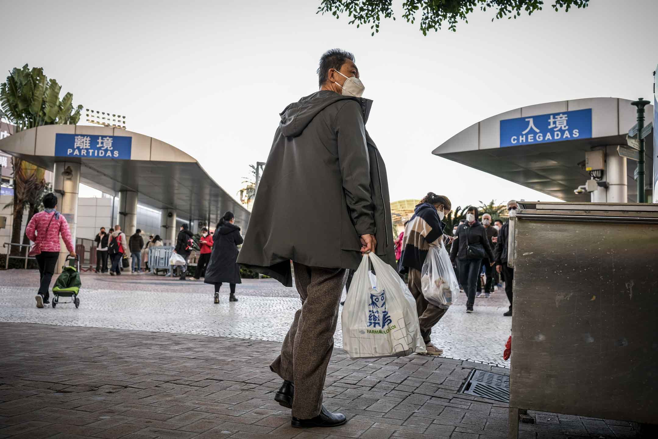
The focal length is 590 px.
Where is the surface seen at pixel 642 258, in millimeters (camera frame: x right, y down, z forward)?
(1327, 167, 2496)

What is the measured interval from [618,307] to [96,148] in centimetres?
2198

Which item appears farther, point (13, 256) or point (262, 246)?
point (13, 256)

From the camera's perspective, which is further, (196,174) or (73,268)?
(196,174)

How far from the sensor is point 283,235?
310cm

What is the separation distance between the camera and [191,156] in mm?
22062

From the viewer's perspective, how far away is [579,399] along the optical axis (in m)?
2.52

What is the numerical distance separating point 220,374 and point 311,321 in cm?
157

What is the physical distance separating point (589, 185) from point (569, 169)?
475cm

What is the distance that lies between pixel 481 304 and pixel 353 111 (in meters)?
10.4

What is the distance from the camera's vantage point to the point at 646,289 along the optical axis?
247cm

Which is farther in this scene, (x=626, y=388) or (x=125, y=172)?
(x=125, y=172)

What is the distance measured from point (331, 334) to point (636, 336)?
56.5 inches

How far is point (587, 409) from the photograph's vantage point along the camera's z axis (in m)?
2.51

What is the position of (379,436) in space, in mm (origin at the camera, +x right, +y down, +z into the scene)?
(251, 1077, 2932)

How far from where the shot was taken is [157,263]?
80.2 feet

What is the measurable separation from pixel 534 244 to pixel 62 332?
5434 millimetres

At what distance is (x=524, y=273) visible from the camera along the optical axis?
260 centimetres

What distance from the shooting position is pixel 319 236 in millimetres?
3043

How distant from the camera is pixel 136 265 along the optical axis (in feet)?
82.3

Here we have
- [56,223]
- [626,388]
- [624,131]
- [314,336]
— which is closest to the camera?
[626,388]

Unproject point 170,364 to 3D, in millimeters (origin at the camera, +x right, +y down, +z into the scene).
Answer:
(-1251, 1145, 4656)

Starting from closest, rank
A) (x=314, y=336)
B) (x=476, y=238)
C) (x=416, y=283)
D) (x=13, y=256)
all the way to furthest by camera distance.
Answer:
(x=314, y=336) → (x=416, y=283) → (x=476, y=238) → (x=13, y=256)
